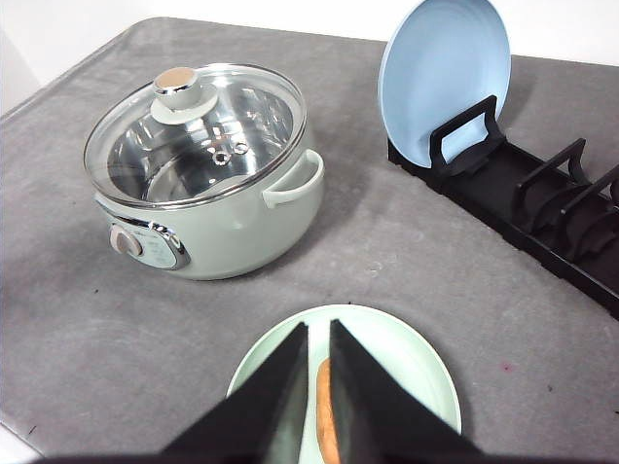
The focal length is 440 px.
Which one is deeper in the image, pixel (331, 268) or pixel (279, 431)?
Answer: Pixel (331, 268).
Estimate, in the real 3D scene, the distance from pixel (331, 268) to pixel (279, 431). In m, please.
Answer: 0.422m.
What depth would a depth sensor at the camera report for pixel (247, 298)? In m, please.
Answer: 0.487m.
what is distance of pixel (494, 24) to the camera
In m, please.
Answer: 0.516m.
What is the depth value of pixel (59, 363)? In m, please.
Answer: 0.471m.
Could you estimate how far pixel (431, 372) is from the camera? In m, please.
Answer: 0.389m.
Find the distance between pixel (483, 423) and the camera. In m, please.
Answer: 0.370m.
